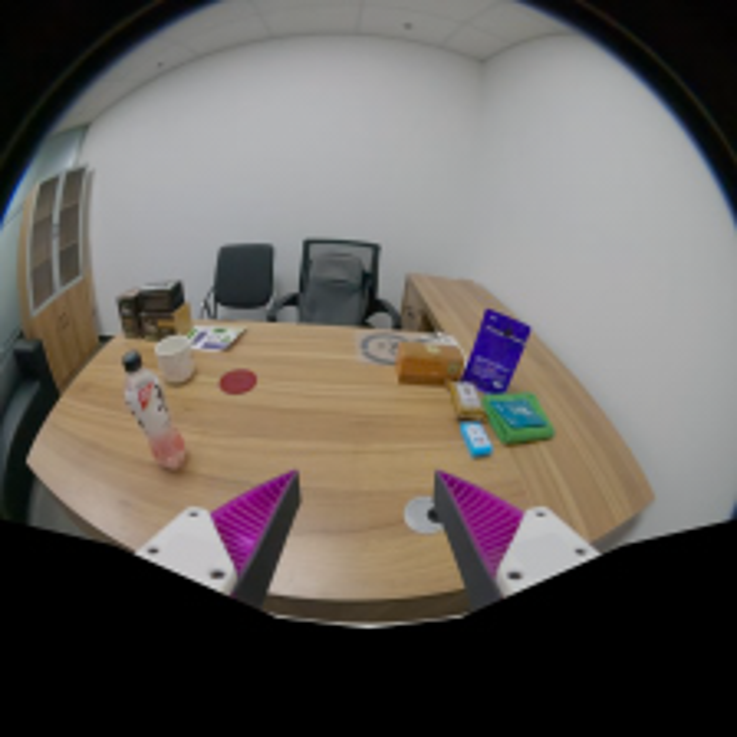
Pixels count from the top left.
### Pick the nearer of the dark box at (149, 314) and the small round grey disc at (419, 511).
the small round grey disc

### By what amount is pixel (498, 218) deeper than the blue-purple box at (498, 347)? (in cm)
~70.7 centimetres

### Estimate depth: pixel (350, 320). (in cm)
~140.1 centimetres

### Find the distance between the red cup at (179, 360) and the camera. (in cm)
~52.5 centimetres

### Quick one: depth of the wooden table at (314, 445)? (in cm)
~48.4 centimetres

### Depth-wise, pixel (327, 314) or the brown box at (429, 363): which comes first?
the brown box at (429, 363)

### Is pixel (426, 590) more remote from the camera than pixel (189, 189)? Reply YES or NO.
NO

